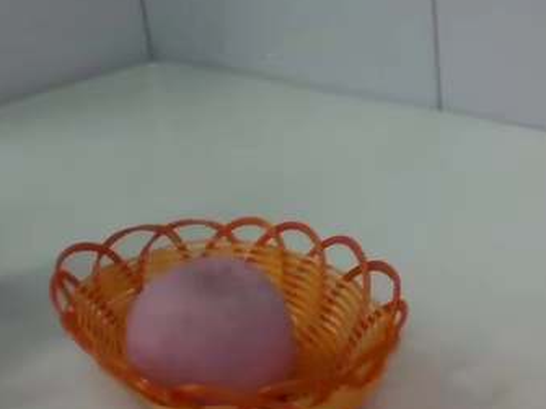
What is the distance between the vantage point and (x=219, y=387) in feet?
1.181

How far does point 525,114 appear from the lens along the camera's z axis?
68.1 centimetres

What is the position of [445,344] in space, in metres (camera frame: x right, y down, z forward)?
(0.074, 0.060, 0.434)

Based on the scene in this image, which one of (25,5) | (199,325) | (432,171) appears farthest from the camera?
(25,5)

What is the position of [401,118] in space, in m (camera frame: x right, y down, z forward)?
(0.094, -0.064, 0.739)

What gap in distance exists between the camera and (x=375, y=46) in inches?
30.41

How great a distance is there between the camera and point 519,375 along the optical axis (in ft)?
1.327

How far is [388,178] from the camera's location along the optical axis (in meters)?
0.627

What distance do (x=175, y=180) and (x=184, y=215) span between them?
0.070 metres

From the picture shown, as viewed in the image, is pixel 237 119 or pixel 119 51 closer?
pixel 237 119

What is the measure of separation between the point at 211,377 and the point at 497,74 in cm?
40.1

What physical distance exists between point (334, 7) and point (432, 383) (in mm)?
452

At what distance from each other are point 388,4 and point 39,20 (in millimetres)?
385

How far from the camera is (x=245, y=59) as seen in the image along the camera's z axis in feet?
2.995

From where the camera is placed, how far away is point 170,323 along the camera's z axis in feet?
1.212

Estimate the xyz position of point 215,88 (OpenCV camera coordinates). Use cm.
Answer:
(-5.2, -10.6, 89.6)

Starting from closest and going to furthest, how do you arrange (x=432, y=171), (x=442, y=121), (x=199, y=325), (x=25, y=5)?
(x=199, y=325)
(x=432, y=171)
(x=442, y=121)
(x=25, y=5)

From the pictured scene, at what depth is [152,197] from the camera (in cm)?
64.6

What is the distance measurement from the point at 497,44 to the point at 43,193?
32.7 centimetres

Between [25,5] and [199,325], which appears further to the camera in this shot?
[25,5]

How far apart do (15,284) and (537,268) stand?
10.87 inches

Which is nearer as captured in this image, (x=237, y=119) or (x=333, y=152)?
(x=333, y=152)

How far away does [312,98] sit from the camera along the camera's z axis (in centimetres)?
81.8
